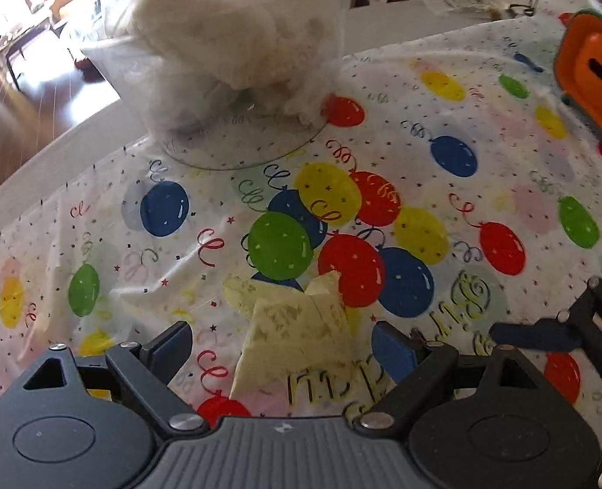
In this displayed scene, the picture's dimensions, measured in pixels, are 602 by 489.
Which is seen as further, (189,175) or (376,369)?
(189,175)

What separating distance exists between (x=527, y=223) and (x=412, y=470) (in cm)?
25.1

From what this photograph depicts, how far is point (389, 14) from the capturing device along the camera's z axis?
0.371m

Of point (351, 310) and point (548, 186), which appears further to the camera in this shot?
point (548, 186)

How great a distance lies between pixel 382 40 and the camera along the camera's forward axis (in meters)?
0.337

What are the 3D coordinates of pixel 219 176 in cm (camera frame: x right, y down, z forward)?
(-6.6, -5.5, 25.5)

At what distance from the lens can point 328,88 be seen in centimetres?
23.9

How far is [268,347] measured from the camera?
151 mm

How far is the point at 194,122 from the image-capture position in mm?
250

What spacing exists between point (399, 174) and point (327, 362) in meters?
0.158

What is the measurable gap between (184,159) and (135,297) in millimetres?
124

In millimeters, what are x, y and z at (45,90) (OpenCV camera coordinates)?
(-1984, -1234, 1762)

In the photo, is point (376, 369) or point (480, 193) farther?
point (480, 193)

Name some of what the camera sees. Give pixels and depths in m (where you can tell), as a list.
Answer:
- pale yellow snack packet (295, 332): 0.154 m
- orange box (594, 84)
- balloon tablecloth (451, 163): 0.249 m
- clear plastic tub (238, 58)

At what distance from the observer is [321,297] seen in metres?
0.163

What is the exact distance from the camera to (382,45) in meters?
0.330

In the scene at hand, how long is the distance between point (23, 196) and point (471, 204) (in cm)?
45.7

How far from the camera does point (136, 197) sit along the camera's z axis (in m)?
0.252
